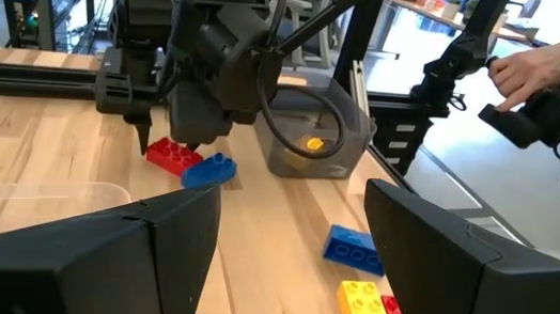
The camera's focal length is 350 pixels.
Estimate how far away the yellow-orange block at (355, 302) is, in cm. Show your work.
Physical size: about 3.6 cm
Opposite edges: (339, 302), (382, 302)
Size in the image = 382 - 339 = 43 px
Distance from the camera = focal length * physical size / size in the image = 350 * 3.6 / 43 = 29.3 cm
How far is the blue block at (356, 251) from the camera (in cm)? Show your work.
Physical size: about 3.6 cm
Opposite edges: (352, 266), (362, 233)
Size in the image = sqrt((362 - 352)^2 + (266 - 233)^2) = 34 px
Distance from the camera = focal length * physical size / size in the image = 350 * 3.6 / 34 = 37.1 cm
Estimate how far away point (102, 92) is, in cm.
34.4
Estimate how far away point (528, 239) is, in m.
1.889
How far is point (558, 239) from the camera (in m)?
1.945
